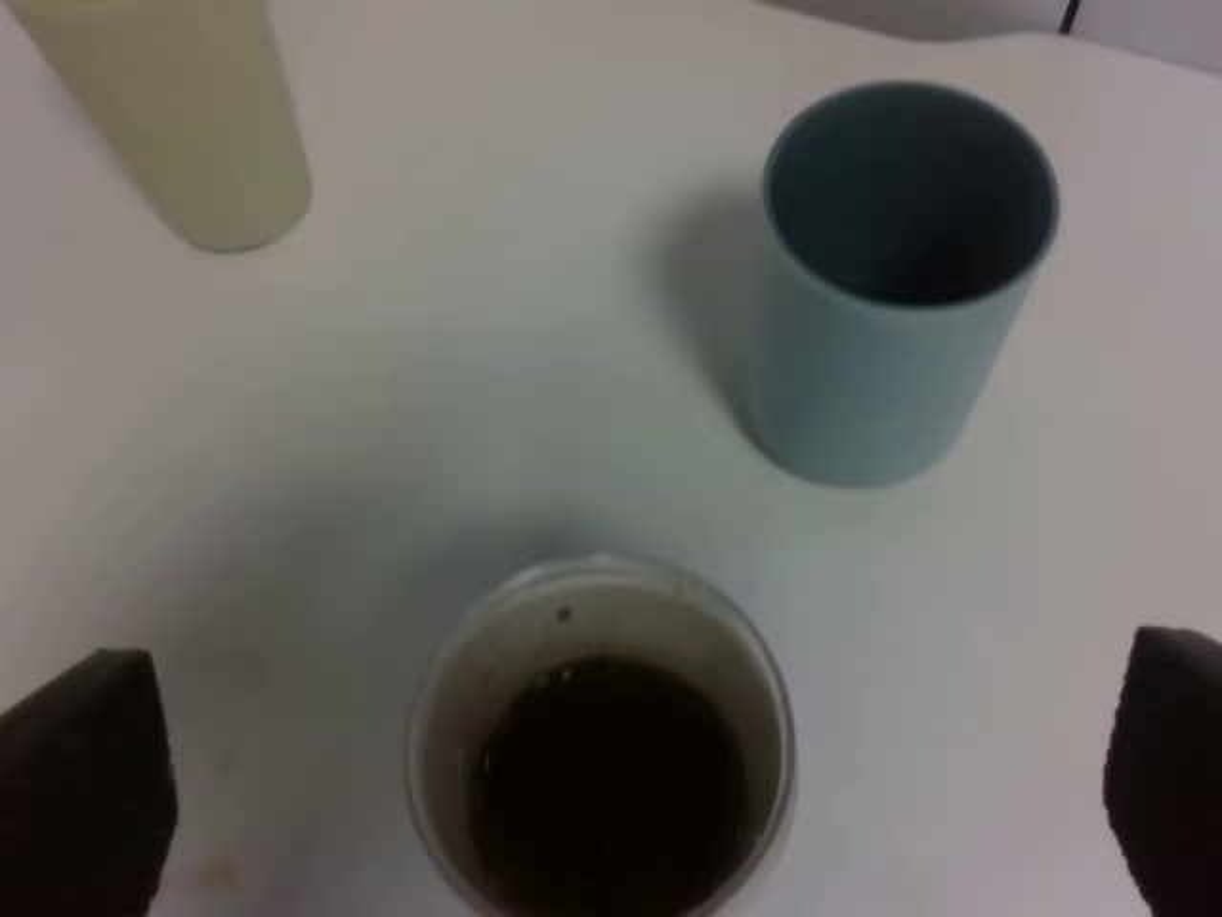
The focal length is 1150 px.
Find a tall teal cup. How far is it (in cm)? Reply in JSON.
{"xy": [854, 262], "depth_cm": 32.2}
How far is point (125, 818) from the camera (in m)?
0.109
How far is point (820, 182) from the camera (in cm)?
29.1
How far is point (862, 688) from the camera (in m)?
0.297
